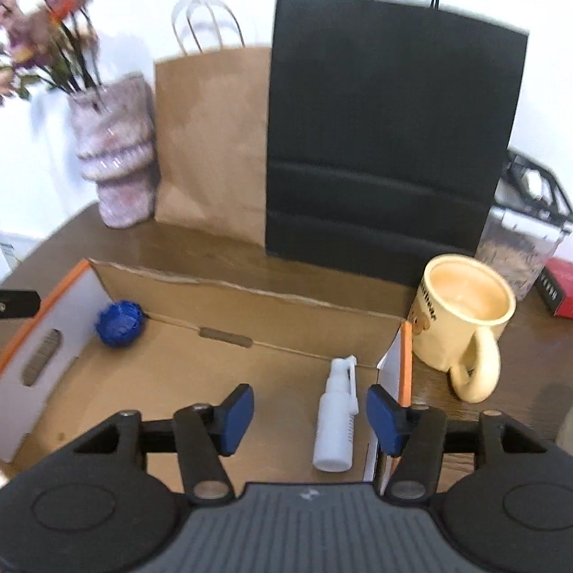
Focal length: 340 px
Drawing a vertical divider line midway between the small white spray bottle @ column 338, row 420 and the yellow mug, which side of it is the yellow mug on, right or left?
right

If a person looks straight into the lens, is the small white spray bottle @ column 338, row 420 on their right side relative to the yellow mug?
yes

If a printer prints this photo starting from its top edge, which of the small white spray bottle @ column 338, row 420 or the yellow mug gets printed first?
the yellow mug

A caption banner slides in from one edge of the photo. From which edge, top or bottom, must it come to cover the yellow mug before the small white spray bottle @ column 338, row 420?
top

